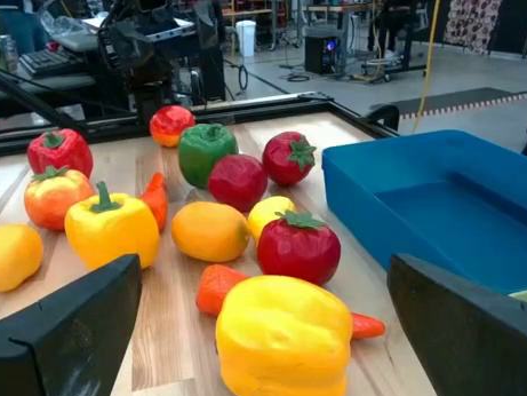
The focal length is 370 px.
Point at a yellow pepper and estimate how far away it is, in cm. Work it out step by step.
Pixel: (284, 324)
Edge pixels: (217, 343), (348, 343)
Size in the image = 348 − 217 = 131 px
True size ≈ 7.5 cm
Depth = focal length × true size ÷ size in the image = 370 × 7.5 ÷ 131 = 21.2 cm
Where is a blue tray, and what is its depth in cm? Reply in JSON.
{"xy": [440, 198], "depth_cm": 43.8}
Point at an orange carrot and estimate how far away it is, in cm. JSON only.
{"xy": [369, 327], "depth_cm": 26.3}
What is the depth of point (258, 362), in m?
0.203
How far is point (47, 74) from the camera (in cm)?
100.8
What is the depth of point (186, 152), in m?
0.463
